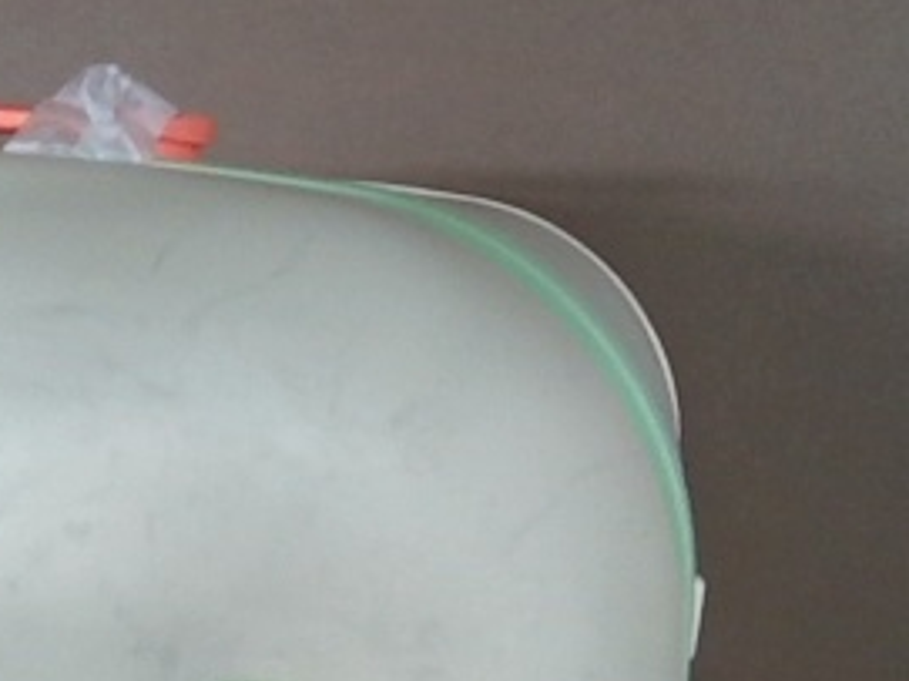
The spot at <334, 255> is 18.5 centimeters above the table.
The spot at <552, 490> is 18.9 centimeters above the table.
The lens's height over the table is 33.9 centimeters.
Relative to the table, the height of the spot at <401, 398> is 19.3 centimeters.
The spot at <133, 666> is 20.3 centimeters above the table.
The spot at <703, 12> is 0.0 centimeters above the table.
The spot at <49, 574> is 20.4 centimeters above the table.
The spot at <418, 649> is 19.8 centimeters above the table.
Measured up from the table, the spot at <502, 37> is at 0.0 centimeters.
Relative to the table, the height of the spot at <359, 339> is 19.2 centimeters.
